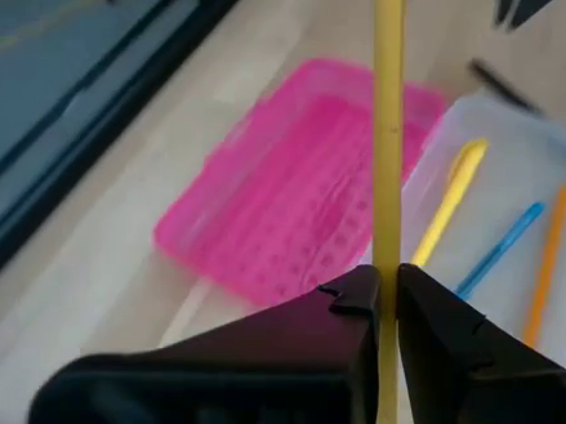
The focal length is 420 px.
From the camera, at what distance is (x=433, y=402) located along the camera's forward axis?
64 mm

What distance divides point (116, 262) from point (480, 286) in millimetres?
260

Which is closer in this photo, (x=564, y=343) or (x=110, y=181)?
(x=564, y=343)

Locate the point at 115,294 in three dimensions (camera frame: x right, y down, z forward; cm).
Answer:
(-11.7, 5.8, 30.9)

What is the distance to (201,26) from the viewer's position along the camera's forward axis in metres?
0.457

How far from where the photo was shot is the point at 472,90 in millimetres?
359

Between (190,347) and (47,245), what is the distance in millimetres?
333

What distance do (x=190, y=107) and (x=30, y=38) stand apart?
7.333ft

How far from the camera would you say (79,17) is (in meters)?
2.214

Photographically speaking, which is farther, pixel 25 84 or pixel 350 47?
pixel 25 84

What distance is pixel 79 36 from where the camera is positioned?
210.9cm

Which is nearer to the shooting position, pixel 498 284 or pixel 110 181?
pixel 498 284

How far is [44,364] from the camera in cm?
29.0

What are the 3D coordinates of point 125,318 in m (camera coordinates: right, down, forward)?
(-0.106, 0.073, 0.297)

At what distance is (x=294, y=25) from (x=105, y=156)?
0.235 metres

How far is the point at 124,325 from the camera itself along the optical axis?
0.968ft

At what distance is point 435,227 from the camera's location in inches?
11.16
